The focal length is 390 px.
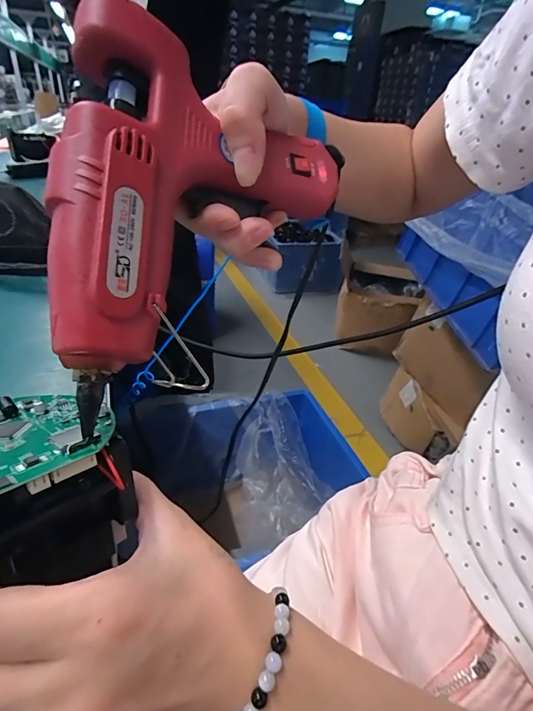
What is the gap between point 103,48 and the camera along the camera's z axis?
14.5cm

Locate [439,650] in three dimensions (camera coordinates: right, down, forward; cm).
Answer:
(9.4, 16.1, 22.0)

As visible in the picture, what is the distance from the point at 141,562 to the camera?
0.467ft

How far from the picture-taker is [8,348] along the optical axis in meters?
0.336

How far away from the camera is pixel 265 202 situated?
0.207 m

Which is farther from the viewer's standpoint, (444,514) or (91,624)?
(444,514)

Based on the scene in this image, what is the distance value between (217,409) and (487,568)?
0.778 meters

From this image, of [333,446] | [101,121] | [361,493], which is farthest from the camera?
[333,446]

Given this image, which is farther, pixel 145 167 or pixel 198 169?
pixel 198 169

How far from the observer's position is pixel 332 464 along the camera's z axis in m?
1.075

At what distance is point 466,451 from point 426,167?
0.218 metres

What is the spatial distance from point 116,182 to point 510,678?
0.915 feet

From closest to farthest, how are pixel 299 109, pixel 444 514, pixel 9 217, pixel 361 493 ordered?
1. pixel 299 109
2. pixel 444 514
3. pixel 361 493
4. pixel 9 217

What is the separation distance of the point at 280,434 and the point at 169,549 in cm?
81.3

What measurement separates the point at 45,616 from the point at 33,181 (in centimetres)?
115.9

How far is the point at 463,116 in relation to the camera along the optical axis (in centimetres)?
24.3

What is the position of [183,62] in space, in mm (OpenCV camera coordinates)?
(-36, -126, 165)

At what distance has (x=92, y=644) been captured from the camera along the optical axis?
0.113 meters

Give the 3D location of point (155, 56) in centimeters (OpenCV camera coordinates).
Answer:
(-4.4, -12.0, 15.2)

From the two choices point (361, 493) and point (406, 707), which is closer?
point (406, 707)

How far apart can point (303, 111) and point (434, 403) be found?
1057 mm

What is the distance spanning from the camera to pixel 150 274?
14.7 cm

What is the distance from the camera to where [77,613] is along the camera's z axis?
115 millimetres
